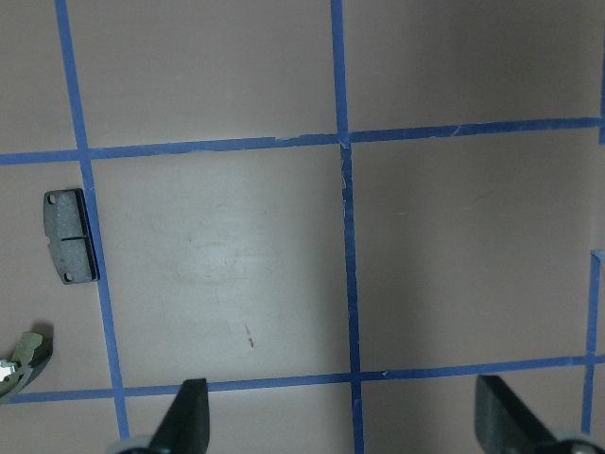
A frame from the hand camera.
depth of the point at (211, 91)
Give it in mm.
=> 396 mm, roughly.
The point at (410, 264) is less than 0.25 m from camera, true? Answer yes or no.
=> no
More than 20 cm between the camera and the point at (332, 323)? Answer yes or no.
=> yes
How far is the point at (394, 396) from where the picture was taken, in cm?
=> Looks like 45.2 cm.
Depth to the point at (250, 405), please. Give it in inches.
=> It's roughly 17.8 in from the lens.
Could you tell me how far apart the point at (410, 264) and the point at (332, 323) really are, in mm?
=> Close to 97 mm.
